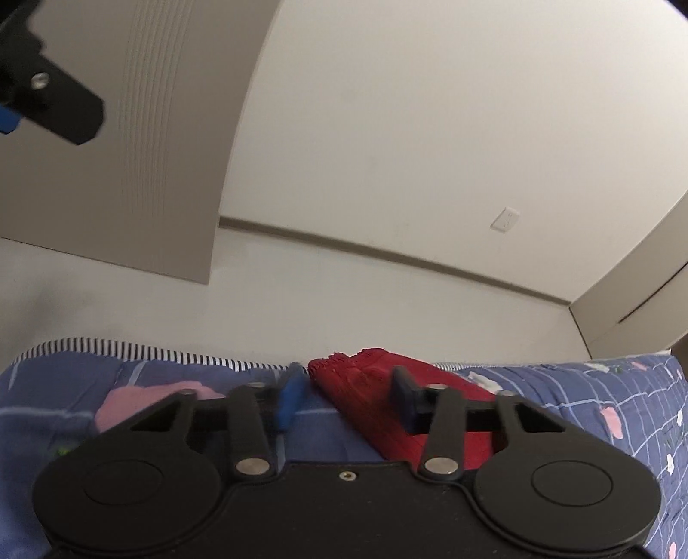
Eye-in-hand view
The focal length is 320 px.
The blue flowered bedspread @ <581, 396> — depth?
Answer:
approx. 30.1 centimetres
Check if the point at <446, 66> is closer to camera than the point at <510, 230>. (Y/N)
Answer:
Y
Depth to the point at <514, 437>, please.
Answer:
approx. 6.2 centimetres
